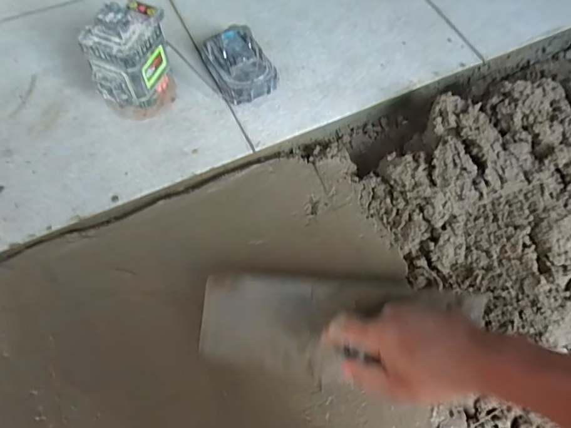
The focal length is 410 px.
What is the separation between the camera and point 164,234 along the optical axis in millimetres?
522

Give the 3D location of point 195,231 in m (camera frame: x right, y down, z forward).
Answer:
(-0.115, 0.022, 0.527)

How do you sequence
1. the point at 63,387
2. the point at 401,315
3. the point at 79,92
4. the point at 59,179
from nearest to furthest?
the point at 401,315 → the point at 63,387 → the point at 59,179 → the point at 79,92

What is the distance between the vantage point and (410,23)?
689 mm

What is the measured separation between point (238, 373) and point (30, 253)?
0.290 metres

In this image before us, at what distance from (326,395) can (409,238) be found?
0.209m

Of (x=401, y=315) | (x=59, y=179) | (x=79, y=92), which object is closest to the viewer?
(x=401, y=315)

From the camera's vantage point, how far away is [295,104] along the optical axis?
0.608 m

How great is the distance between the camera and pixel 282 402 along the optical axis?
427 mm

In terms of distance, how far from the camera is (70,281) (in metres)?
0.485

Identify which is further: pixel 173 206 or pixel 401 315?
pixel 173 206

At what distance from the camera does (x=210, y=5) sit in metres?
0.701

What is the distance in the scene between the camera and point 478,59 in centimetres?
66.2

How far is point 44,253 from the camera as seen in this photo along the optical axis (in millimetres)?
496

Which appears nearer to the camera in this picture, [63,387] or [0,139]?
[63,387]

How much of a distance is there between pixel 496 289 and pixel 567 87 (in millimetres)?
340

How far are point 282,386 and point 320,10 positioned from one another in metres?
0.595

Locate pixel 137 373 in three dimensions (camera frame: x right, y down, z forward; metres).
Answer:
(-0.158, 0.170, 0.438)

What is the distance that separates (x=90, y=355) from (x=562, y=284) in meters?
0.541

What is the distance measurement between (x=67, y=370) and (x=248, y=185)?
0.296 meters

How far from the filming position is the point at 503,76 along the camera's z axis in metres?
0.714

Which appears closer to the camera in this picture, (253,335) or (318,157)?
(253,335)

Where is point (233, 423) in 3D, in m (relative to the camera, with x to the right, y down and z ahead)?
(-0.053, 0.215, 0.420)
